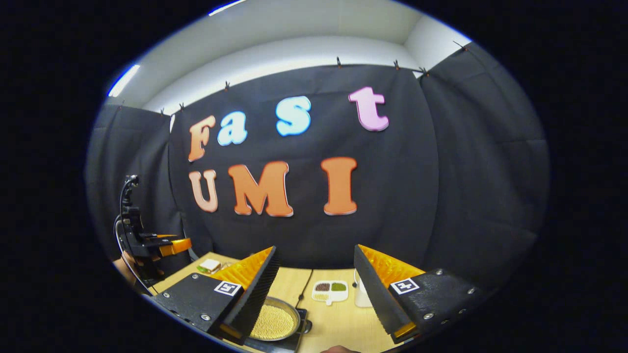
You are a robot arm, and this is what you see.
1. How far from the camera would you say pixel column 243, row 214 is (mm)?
763 mm
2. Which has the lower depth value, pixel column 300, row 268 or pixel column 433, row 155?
pixel column 433, row 155
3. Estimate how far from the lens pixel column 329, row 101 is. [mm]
642 mm
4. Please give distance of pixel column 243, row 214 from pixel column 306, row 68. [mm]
967 mm
